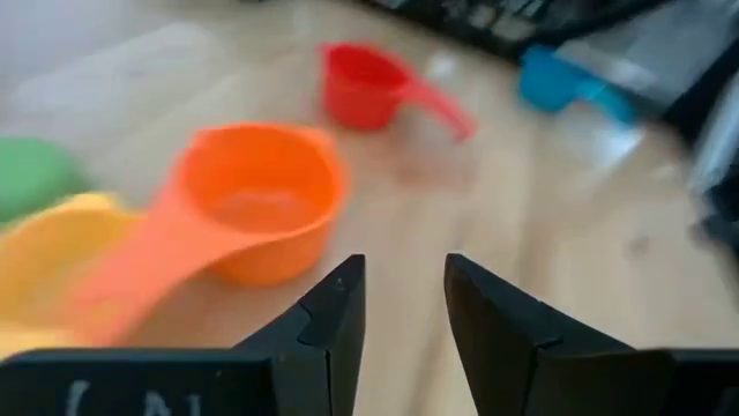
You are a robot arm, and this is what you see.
- Which way must you shift to be aligned with the orange cup @ (266, 208): left or right? Use a full sentence.
- Relative to my fingers, the orange cup @ (266, 208) is on my left.
- Along the direction of approach, how far does the orange cup @ (266, 208) lie ahead of the tips? Use a full sentence.
- Projected onto the approach axis, the distance from the fingertips to the orange cup @ (266, 208) comes to 121 mm.
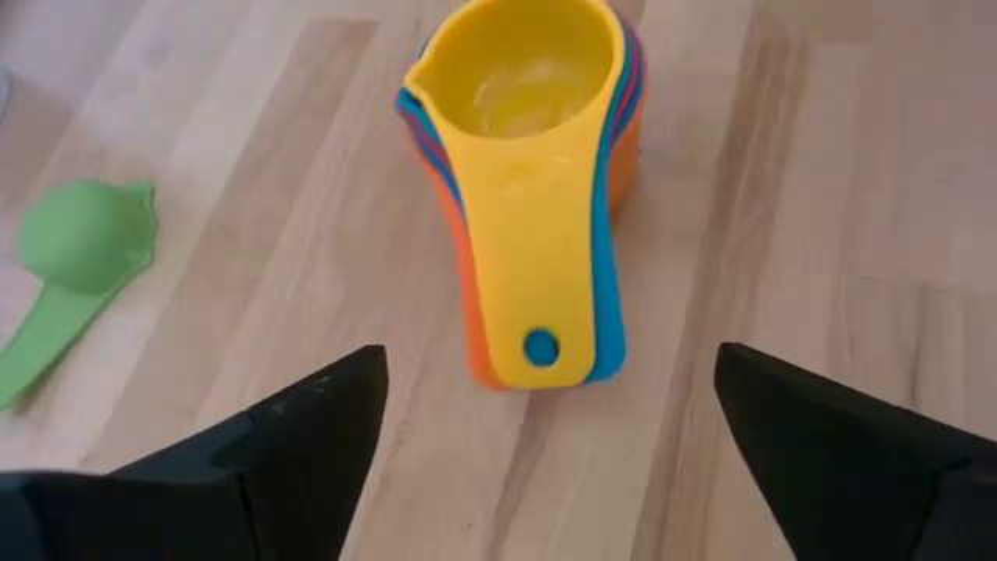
- Along the direction of approach, how far does the nested cups @ (530, 186) lie ahead of the tips? Use a full sentence.
- Projected onto the approach axis, the distance from the fingertips to the nested cups @ (530, 186) comes to 48 mm.
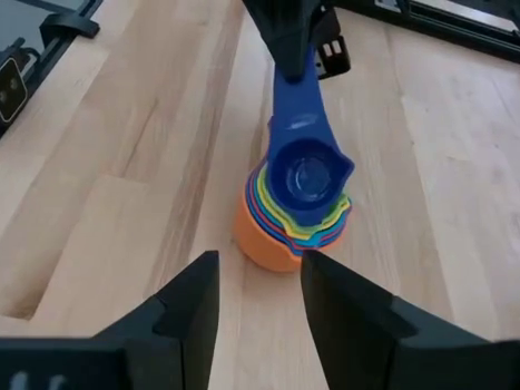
- Along the direction of approach, how far does the dark blue cup @ (308, 173) lie ahead of the tips? Use a full sentence.
- Projected onto the approach axis, the distance from the fingertips to the dark blue cup @ (308, 173) comes to 158 mm.
